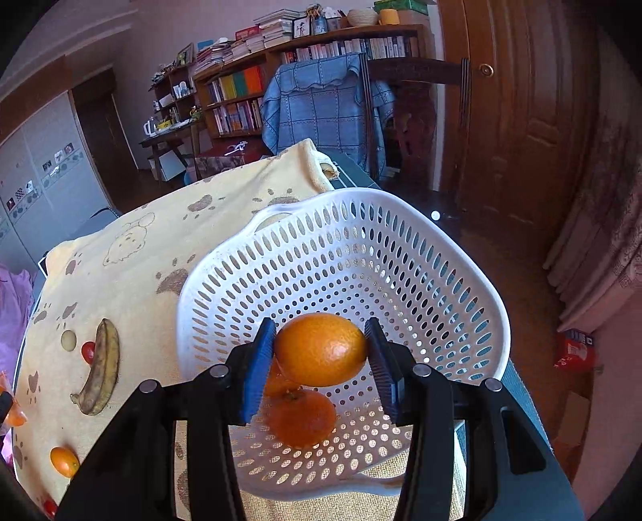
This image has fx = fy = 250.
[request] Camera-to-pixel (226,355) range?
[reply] Somewhere near 154mm.
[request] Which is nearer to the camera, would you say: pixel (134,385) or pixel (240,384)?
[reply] Pixel (240,384) is closer to the camera.
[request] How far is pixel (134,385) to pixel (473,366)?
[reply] Straight line: 271mm.
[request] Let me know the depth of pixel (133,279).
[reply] Depth: 260mm.
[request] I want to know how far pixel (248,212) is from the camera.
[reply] About 311mm from the camera.
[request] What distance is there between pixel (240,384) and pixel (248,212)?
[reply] Close to 270mm.
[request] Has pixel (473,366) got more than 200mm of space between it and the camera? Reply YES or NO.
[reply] NO.
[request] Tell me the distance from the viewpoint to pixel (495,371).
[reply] That's 78mm.
